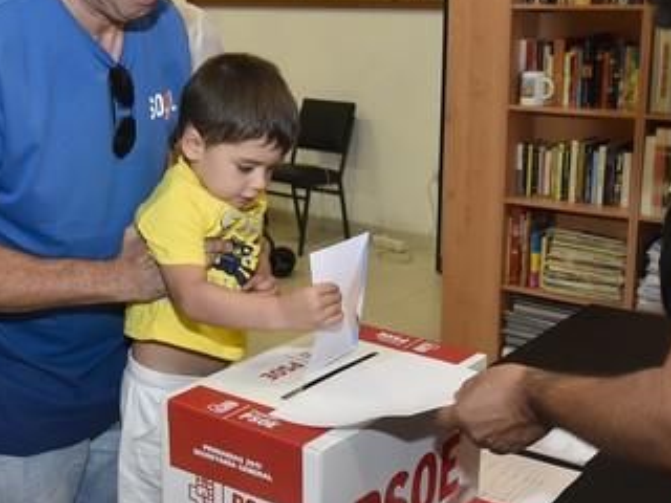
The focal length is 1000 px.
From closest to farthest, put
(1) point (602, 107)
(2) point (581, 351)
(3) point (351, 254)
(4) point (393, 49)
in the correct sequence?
1. (3) point (351, 254)
2. (2) point (581, 351)
3. (1) point (602, 107)
4. (4) point (393, 49)

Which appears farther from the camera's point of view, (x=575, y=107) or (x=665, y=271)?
(x=575, y=107)

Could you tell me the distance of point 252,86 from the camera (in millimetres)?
1500

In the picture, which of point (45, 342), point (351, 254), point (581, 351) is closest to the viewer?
point (351, 254)

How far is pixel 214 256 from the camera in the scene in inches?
60.2

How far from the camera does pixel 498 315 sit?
162 inches

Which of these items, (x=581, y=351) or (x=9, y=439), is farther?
(x=581, y=351)

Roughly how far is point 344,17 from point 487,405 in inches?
207

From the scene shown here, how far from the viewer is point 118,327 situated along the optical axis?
5.33 feet

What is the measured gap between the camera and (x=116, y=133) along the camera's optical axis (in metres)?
1.52

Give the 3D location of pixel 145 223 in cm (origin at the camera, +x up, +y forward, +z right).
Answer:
(4, 149, -28)

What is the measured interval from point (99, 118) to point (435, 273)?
4137mm

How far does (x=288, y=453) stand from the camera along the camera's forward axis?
106 cm

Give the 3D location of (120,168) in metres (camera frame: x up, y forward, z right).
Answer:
(0.13, 1.53, -0.33)

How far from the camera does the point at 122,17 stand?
1466 millimetres

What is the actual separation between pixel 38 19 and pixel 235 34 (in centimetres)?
533

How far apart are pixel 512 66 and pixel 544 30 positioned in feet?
0.86

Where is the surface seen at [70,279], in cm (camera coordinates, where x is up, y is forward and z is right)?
(-4, 143, -38)

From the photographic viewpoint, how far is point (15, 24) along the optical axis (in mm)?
1394

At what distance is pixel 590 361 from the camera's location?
6.18ft

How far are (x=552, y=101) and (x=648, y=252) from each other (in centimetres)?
70

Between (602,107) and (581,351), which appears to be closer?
(581,351)

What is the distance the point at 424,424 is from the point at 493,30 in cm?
287
